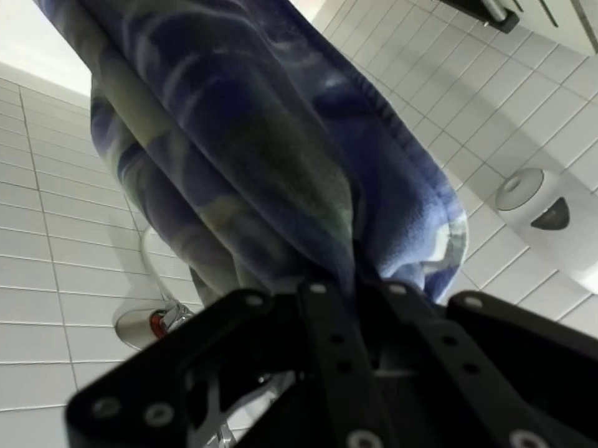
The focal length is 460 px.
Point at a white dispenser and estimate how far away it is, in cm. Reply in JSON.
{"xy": [561, 219], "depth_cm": 89.9}
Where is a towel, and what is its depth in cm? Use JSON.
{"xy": [284, 182], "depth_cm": 15.2}
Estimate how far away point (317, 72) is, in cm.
18.0
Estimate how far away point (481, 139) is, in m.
1.172
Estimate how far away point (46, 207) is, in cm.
100.2
